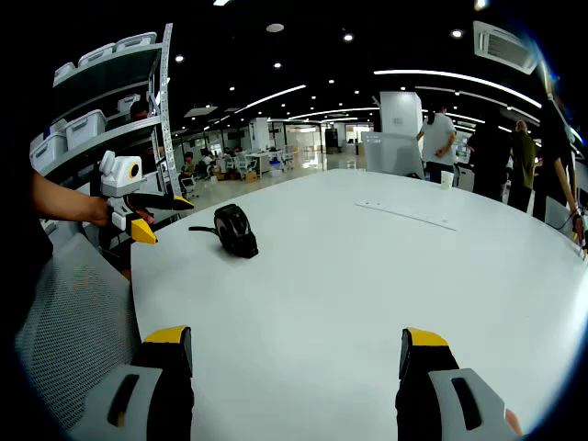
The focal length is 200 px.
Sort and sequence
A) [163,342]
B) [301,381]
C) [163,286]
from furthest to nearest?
[163,286] > [301,381] > [163,342]

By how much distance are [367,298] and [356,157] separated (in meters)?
5.130

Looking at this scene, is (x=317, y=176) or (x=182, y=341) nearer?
(x=182, y=341)

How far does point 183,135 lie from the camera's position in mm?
4729

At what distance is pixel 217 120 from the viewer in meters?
4.906

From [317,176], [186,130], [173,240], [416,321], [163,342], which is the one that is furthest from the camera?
[186,130]

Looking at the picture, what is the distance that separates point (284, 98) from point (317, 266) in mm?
5778

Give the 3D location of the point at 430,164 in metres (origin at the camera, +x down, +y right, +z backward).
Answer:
(-0.813, 1.550, -1.753)

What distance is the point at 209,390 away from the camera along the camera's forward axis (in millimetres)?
128

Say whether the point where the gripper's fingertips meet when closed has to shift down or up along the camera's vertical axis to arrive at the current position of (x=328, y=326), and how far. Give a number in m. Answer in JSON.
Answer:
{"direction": "down", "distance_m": 0.039}

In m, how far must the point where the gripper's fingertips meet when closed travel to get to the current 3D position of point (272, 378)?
0.078

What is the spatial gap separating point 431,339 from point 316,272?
21.4 cm

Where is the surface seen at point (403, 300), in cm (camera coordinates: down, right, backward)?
(8.3, 13.6, -21.0)

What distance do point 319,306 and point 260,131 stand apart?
5.894 meters

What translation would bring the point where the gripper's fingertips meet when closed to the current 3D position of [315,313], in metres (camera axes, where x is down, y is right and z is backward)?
(0.030, 0.019, -0.089)

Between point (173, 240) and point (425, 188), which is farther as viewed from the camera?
point (425, 188)

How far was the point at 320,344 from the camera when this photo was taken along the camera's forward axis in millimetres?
175

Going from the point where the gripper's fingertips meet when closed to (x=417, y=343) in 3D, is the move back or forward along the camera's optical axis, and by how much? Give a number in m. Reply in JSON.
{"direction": "back", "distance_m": 0.051}

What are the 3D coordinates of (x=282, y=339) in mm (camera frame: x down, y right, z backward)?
(110, -15, -185)

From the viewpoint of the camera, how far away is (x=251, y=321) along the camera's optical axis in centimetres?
21.0

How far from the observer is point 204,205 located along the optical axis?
133.31 inches

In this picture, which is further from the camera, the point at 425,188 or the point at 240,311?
the point at 425,188

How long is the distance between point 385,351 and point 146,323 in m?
0.305

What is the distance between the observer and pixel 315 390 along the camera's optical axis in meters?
0.131

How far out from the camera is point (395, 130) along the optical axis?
403.8cm

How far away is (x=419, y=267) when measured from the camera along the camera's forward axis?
10.24 inches

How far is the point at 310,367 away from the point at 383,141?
4.201 ft
